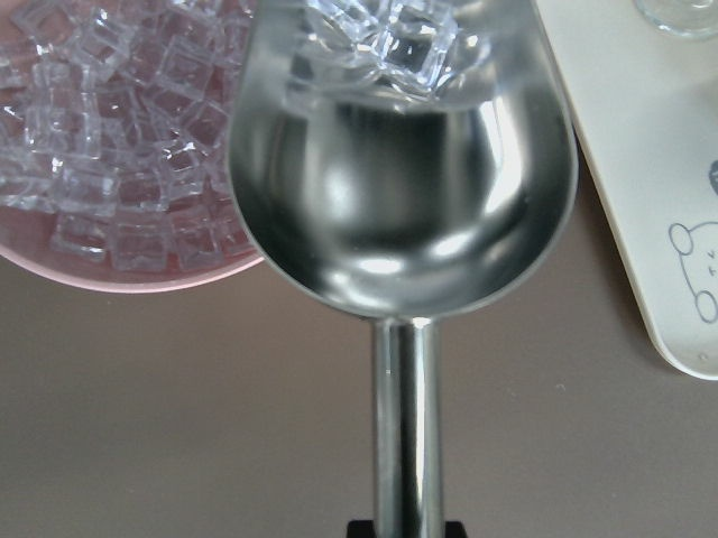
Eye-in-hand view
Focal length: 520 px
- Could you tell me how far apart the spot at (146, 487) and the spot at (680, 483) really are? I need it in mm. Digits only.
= 289
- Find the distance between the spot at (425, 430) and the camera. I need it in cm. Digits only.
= 10.9
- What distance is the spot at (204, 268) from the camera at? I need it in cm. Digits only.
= 23.1
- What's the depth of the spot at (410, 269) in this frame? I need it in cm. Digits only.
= 13.4
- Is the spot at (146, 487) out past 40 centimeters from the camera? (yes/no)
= No
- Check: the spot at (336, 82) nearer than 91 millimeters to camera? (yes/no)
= No
